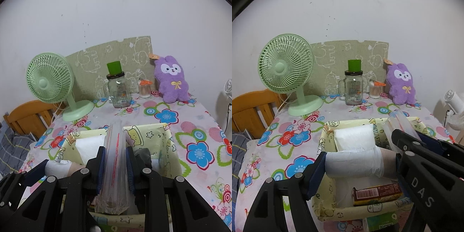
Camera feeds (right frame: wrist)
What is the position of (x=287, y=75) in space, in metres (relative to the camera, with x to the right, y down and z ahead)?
(-0.196, -0.129, 0.295)

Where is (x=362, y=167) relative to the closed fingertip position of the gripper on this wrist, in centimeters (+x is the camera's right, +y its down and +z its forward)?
(-0.2, 0.0, -3.8)

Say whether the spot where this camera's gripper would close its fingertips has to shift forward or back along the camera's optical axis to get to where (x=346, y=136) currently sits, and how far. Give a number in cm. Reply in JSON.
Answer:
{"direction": "forward", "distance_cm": 5.4}

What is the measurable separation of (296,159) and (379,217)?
225mm

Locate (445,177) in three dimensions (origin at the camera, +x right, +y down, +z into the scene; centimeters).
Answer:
(5.2, 3.3, 3.4)

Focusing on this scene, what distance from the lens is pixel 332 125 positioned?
19.5 cm

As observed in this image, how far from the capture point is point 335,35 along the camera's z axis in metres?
0.41

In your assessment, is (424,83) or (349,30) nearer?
(349,30)

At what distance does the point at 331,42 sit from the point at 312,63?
0.21 m

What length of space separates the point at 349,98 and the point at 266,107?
0.53 metres

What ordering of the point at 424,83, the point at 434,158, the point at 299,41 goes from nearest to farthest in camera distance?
the point at 434,158
the point at 299,41
the point at 424,83

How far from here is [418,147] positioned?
71 millimetres

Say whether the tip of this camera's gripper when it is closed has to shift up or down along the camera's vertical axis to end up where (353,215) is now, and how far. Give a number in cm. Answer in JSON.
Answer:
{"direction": "down", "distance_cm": 4.9}

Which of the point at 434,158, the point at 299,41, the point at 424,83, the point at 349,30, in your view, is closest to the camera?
the point at 434,158

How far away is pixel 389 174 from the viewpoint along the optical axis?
3.25 inches

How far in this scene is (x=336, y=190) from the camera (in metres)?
0.17

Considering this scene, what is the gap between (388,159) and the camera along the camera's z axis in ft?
0.29

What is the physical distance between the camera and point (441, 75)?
0.49 m

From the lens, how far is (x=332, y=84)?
21.48 inches

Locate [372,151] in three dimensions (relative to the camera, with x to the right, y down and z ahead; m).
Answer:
(0.023, 0.033, 0.097)

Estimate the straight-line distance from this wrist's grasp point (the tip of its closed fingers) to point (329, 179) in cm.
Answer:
6.3

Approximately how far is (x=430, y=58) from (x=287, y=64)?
0.71 m

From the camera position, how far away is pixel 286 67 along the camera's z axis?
27.7cm

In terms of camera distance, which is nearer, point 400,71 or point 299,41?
point 299,41

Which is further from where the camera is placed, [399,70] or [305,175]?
[399,70]

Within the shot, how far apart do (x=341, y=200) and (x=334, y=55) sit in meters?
0.54

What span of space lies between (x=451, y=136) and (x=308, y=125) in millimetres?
510
